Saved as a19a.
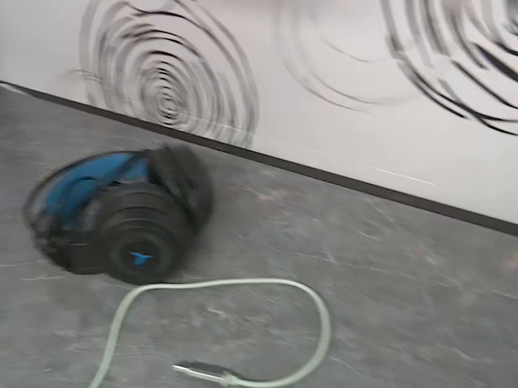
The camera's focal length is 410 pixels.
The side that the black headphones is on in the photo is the left.
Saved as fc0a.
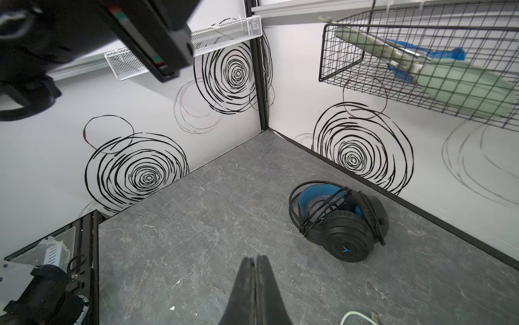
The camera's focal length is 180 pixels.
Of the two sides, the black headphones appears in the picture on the right.
